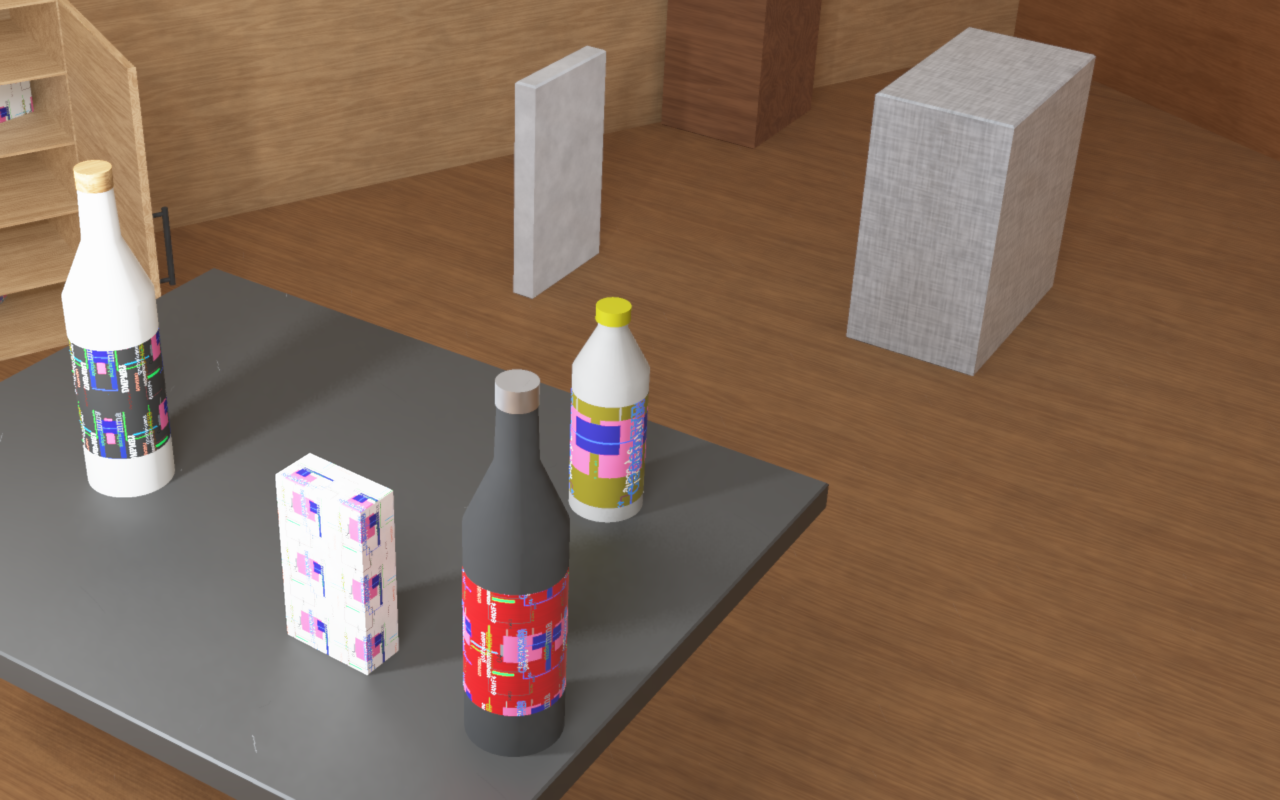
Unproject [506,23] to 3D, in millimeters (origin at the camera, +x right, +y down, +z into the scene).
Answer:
(-303, -855, 3964)

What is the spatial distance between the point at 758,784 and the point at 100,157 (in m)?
1.56

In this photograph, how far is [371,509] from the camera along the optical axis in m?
1.29

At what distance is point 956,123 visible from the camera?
3118 mm

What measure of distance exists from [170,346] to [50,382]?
0.13 meters

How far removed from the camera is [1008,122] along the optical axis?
10.099ft

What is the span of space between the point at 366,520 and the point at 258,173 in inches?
103.54

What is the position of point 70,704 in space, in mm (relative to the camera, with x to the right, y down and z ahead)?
(-438, 234, 1343)

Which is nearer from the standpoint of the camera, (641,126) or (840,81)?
(641,126)

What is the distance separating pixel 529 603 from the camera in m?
1.22

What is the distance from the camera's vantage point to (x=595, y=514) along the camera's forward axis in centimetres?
154.9

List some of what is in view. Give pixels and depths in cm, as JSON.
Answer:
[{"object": "bottle", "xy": [609, 419], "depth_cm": 149.6}]

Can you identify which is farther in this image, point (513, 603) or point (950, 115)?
point (950, 115)

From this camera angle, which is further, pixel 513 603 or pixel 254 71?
pixel 254 71

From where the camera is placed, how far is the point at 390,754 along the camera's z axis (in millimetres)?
1287

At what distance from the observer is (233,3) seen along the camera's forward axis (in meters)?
3.57

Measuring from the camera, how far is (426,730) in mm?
1310

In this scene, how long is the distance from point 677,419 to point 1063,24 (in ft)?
7.32
